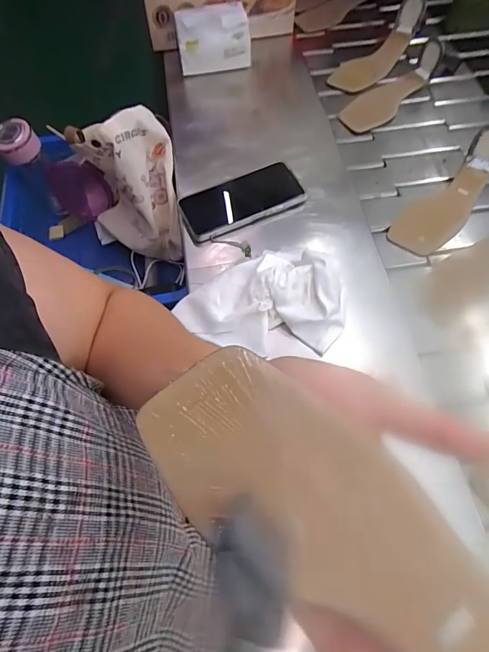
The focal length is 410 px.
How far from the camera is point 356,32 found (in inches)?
34.04

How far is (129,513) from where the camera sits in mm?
219

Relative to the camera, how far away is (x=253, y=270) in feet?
1.519

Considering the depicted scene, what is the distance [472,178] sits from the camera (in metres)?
0.637

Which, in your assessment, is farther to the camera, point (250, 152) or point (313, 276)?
point (250, 152)

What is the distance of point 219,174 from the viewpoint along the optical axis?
0.605 m

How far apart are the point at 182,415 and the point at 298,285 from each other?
310mm

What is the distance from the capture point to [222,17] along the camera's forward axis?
26.11 inches

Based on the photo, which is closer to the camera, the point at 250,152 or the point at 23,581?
the point at 23,581

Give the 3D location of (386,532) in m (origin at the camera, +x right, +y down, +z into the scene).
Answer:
(0.057, 0.083, 0.168)

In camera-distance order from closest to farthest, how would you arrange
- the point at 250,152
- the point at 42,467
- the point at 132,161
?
the point at 42,467 < the point at 132,161 < the point at 250,152

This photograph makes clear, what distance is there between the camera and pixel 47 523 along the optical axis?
7.00 inches

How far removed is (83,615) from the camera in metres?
0.177

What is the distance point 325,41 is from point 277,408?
36.56 inches

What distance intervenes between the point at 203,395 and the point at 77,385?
10.0 centimetres

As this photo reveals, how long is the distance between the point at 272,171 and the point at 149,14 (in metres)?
0.398

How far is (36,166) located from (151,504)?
741mm

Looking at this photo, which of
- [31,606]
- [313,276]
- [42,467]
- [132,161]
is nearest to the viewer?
[31,606]

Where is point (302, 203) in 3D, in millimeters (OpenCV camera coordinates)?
(78, -169, 573)

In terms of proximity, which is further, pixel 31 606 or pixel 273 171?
pixel 273 171

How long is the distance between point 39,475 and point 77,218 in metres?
0.674

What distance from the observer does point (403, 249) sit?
0.591 m

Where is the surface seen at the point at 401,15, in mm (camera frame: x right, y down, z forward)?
(305, -610, 827)
